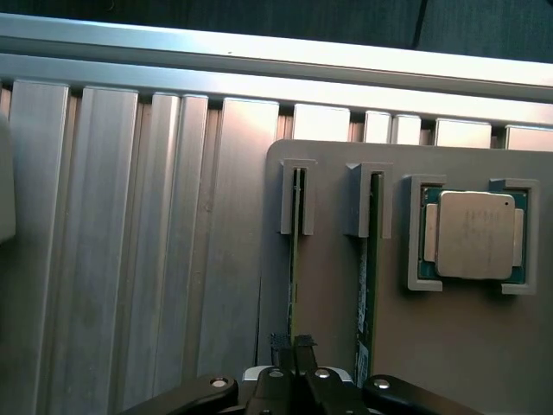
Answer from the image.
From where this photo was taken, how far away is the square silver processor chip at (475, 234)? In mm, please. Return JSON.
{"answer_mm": 167}
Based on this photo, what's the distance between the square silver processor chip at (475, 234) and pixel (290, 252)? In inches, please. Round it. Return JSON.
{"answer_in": 4}
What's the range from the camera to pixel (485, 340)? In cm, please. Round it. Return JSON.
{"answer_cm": 18}
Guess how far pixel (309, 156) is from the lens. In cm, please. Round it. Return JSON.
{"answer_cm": 18}
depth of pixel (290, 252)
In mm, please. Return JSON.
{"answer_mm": 182}
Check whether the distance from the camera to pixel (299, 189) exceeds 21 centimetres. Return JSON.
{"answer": false}
